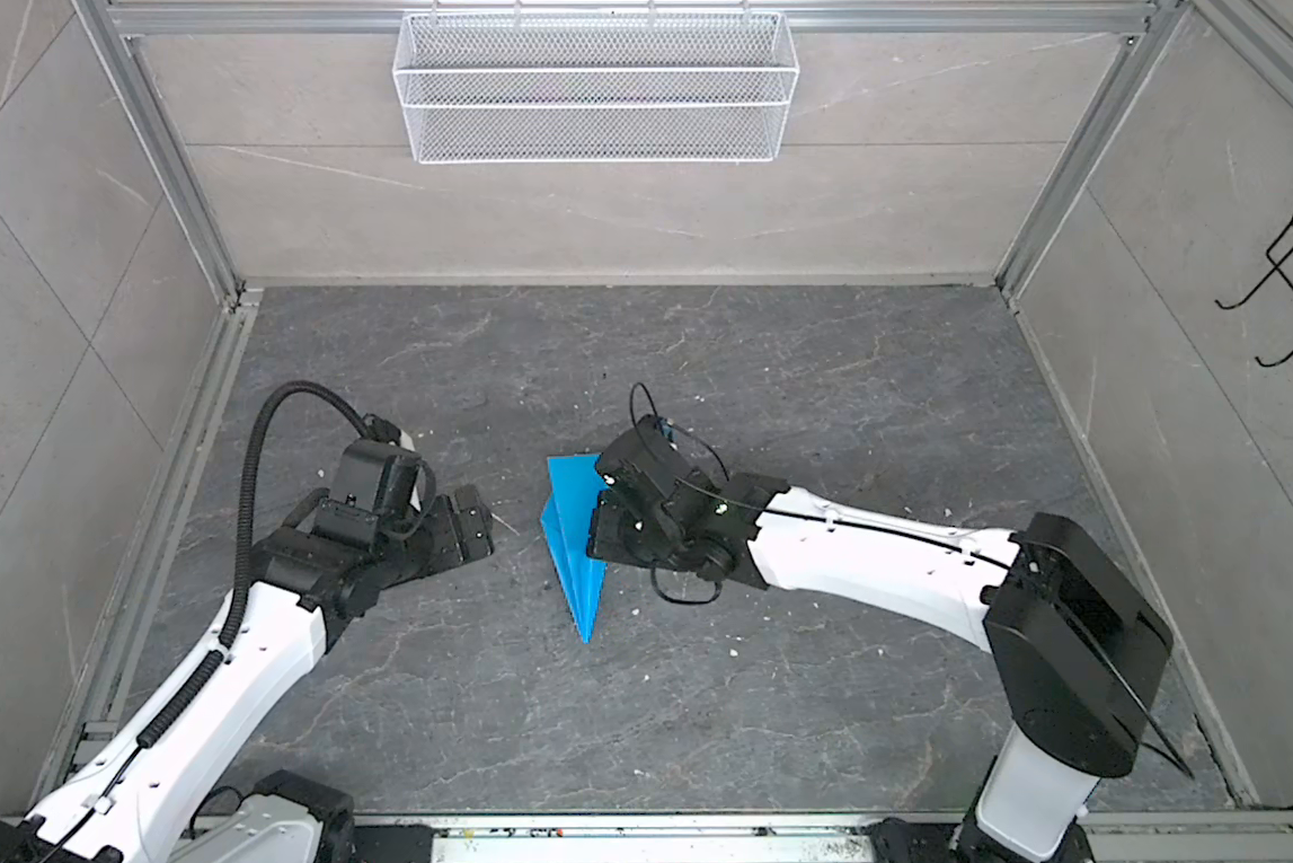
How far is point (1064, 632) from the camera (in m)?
0.46
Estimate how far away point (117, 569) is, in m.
1.00
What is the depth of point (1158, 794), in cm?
79.5
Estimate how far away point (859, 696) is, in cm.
85.4
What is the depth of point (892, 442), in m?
1.06
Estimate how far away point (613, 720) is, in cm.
84.0
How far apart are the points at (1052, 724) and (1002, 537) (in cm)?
10.8
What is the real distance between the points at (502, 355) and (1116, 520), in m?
0.82
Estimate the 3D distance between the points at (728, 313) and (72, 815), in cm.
96.6
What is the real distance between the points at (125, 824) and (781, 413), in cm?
84.4
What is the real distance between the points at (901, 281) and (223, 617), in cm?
106.9
